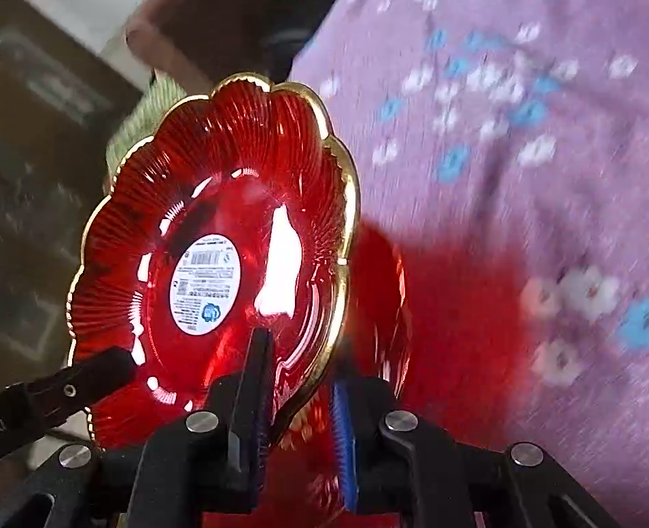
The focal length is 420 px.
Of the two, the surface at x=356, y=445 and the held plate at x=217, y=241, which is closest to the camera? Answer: The surface at x=356, y=445
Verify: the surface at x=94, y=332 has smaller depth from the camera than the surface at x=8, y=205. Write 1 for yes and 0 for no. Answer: 1
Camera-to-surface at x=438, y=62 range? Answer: 28 cm
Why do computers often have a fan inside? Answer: The fan moves air to carry heat away from parts such as the processor.
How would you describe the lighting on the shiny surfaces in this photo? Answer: Bright, with strong glossy reflections
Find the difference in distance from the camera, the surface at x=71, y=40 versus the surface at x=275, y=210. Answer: 233 cm
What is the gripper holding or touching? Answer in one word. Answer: Plate
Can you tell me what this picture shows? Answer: A black gripper is at a shiny red scalloped plate with a gold rim and a white sticker, beside a purple floral cloth.
